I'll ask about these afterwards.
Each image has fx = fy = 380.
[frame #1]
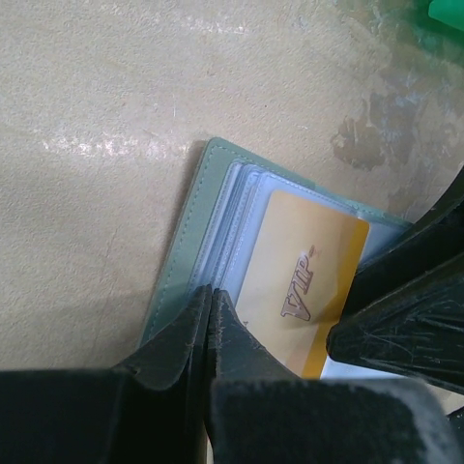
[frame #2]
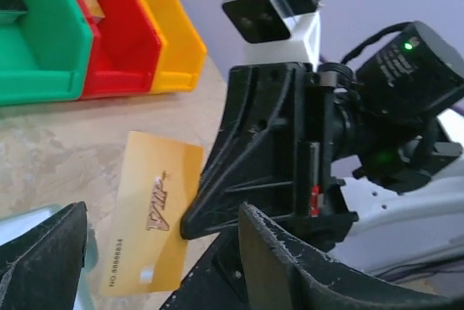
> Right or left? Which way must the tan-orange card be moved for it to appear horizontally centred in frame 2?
right
